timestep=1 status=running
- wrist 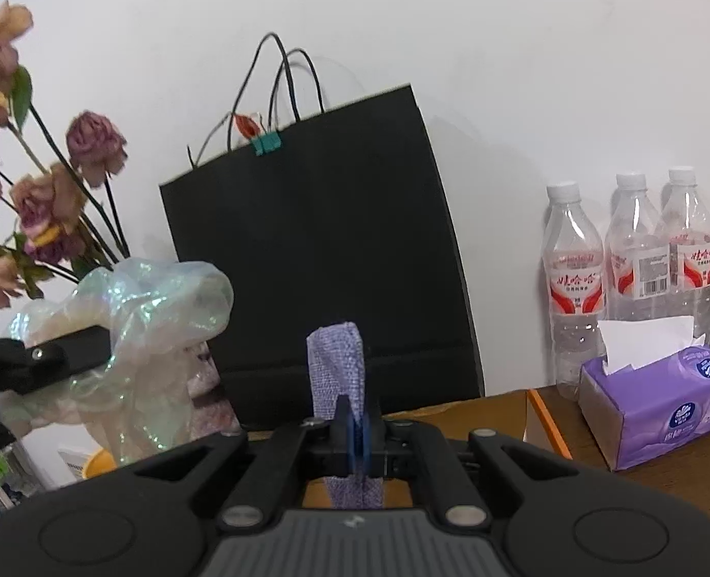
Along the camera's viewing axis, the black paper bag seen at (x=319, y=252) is 29.6 cm out.
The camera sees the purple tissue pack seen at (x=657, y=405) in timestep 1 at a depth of 21.3 cm.
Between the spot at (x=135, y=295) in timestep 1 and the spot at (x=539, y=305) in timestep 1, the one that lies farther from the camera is the spot at (x=539, y=305) in timestep 1.
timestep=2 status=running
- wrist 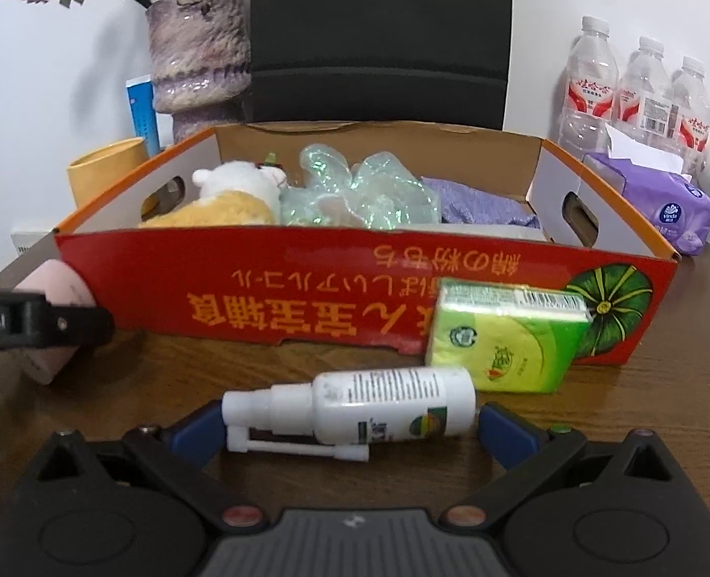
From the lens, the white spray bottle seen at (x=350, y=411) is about 12.8 cm away.
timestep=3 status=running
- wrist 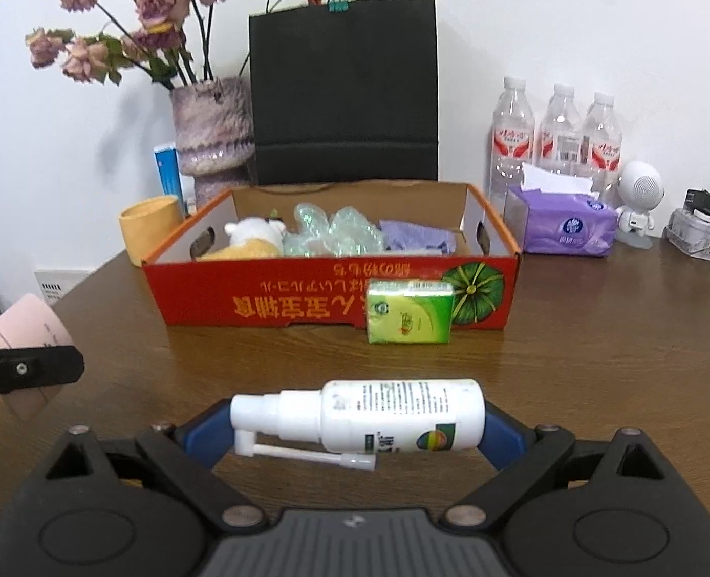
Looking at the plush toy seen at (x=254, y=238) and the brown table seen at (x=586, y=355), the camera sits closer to the brown table.
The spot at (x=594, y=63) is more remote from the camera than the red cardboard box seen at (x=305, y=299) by 11.4 cm.
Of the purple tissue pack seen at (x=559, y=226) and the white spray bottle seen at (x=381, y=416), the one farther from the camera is the purple tissue pack.
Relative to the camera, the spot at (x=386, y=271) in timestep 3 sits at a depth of 29.0 cm.
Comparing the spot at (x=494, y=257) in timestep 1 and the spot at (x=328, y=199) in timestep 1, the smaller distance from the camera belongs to the spot at (x=328, y=199) in timestep 1.
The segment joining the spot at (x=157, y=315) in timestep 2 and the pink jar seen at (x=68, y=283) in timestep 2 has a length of 5.6 cm.
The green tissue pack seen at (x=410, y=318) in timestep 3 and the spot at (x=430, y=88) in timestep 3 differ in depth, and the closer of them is the green tissue pack seen at (x=410, y=318) in timestep 3.
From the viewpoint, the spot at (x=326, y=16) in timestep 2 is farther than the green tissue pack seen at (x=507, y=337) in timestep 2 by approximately 15.2 cm.
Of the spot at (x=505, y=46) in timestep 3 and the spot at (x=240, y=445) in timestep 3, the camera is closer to the spot at (x=240, y=445) in timestep 3.
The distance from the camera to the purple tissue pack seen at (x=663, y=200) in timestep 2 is 25.9 cm.
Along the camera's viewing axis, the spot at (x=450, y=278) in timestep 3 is 28.7 cm out.
